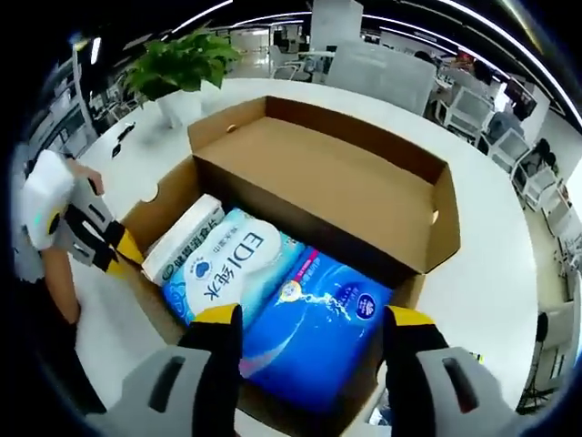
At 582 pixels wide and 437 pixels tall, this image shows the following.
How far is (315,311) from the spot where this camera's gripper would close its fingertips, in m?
0.026

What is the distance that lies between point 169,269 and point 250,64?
471.2 centimetres

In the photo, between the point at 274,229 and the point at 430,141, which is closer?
the point at 274,229

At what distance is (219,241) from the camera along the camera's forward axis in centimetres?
17.1

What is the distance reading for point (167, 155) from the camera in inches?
14.76

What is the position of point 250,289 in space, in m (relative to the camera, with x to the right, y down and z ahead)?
(-0.045, 0.057, 0.151)

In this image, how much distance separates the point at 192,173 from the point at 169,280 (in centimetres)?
14.0

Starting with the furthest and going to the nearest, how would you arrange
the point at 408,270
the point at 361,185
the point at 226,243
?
1. the point at 361,185
2. the point at 226,243
3. the point at 408,270

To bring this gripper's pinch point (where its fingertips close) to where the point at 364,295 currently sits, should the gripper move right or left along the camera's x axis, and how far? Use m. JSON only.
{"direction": "right", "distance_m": 0.042}

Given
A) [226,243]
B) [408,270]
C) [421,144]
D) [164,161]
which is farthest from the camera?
[421,144]

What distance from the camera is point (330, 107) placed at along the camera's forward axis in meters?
0.519

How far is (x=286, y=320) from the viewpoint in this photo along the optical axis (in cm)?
14.1

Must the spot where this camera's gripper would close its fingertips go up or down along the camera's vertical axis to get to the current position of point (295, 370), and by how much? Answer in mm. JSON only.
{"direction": "down", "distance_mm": 60}

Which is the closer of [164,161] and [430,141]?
[164,161]

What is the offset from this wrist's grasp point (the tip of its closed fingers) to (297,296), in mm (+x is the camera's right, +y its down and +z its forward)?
(-17, 7, 26)

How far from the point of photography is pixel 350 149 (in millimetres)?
240

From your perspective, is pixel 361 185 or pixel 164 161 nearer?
pixel 361 185

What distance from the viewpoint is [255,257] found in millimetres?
167

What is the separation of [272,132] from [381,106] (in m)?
0.548

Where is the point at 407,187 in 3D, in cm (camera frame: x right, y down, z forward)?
(12.4, -4.2, 20.5)

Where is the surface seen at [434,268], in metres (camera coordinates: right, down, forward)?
(0.108, 0.038, 0.130)

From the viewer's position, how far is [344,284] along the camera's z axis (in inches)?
6.35

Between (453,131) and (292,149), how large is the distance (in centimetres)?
233.3

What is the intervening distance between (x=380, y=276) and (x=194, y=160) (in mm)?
256

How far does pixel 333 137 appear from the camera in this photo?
0.843 feet

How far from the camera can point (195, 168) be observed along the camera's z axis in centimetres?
22.0

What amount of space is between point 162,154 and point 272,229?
438 mm
